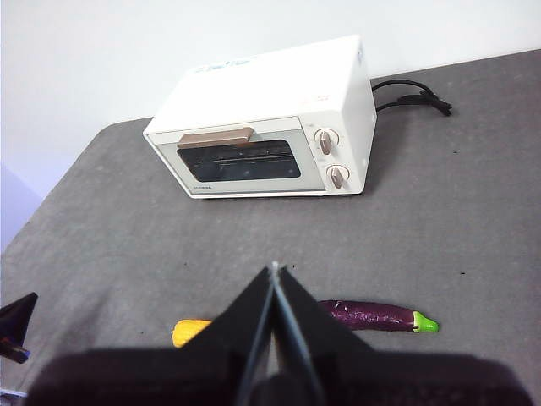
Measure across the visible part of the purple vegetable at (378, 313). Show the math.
Physical size ≈ 3.4 cm
Edges: (378, 330), (379, 303)
Apparent size = sqrt((379 - 378)^2 + (330 - 303)^2) = 27 px
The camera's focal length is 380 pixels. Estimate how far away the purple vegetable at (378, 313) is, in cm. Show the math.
Distance = focal length * physical size / apparent size = 380 * 3.4 / 27 = 47.9 cm
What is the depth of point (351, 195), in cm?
68.4
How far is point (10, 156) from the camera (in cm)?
138.0
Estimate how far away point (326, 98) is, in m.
0.542
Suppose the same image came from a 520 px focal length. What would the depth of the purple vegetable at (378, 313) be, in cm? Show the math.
Distance = focal length * physical size / apparent size = 520 * 3.4 / 27 = 65.5 cm
